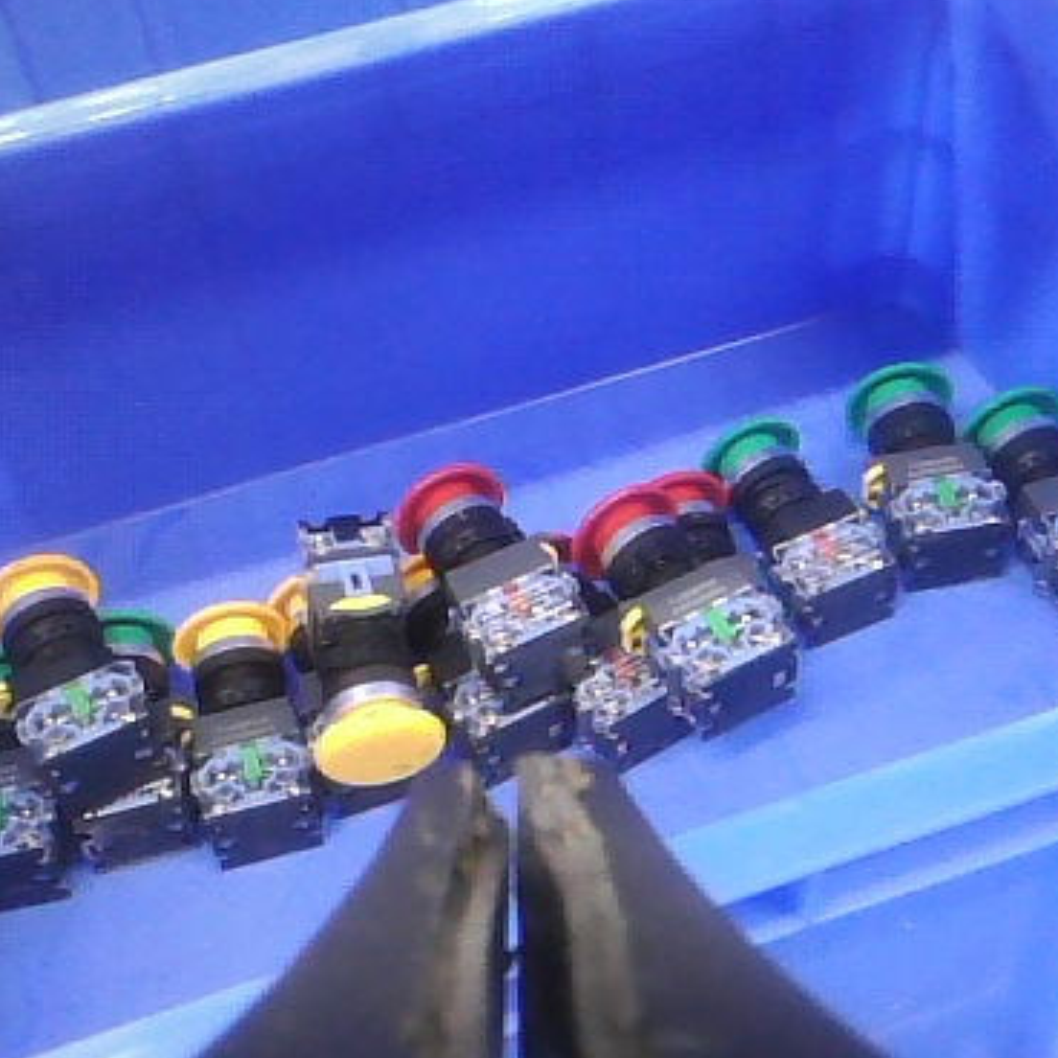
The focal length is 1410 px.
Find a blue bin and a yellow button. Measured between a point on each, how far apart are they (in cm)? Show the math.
Blue bin: at (556, 225), depth ≈ 50.8 cm
Yellow button: at (383, 740), depth ≈ 40.1 cm
Offset across the image ≈ 17.8 cm
Depth offset = 50.8 - 40.1 = 10.7 cm
Total distance = sqrt(offset across the image^2 + depth offset^2) = sqrt(17.8^2 + 10.7^2) = 20.8 cm
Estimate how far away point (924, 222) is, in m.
0.54
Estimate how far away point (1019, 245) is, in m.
0.49
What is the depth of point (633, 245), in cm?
52.5
